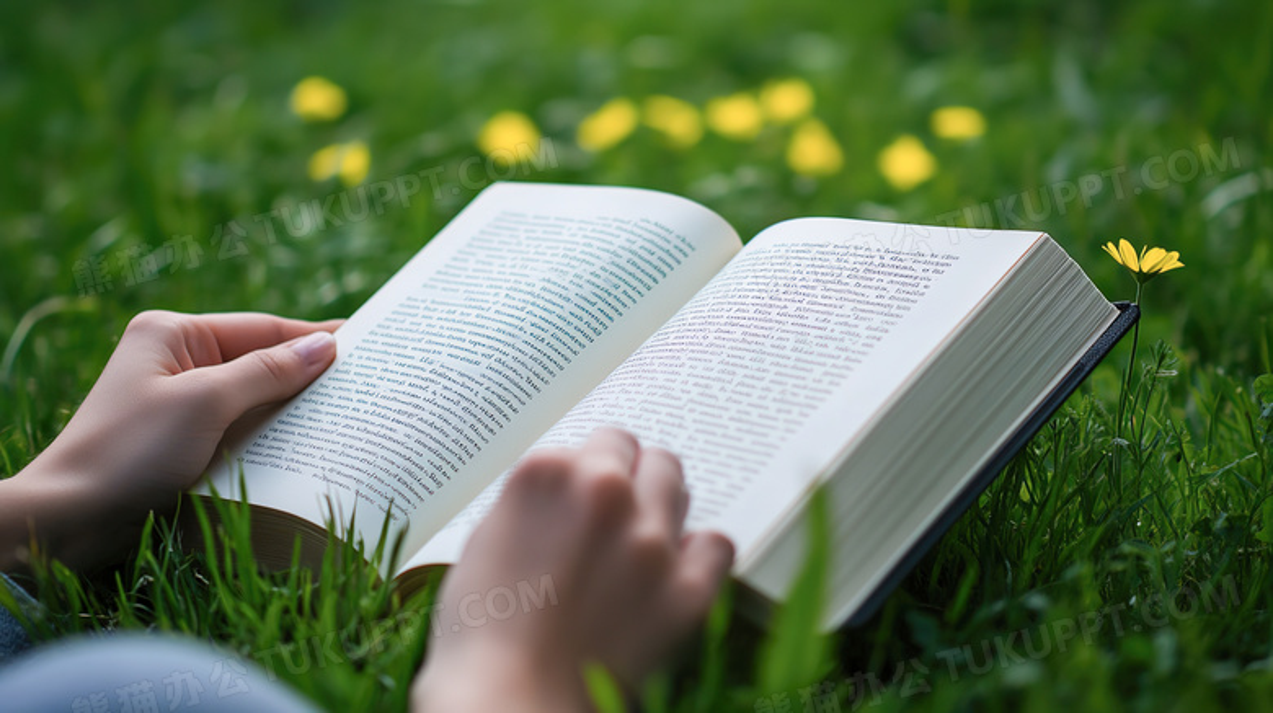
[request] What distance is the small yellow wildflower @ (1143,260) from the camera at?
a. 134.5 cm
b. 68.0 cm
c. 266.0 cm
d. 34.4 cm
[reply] b. 68.0 cm
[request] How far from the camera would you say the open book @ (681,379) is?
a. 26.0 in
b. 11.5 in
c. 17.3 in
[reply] a. 26.0 in
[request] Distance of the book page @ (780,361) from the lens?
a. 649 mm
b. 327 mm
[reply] a. 649 mm
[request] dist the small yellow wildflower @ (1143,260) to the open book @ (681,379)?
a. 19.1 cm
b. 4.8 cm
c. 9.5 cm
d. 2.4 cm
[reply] a. 19.1 cm
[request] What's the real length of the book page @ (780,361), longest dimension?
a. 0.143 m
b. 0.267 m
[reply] b. 0.267 m
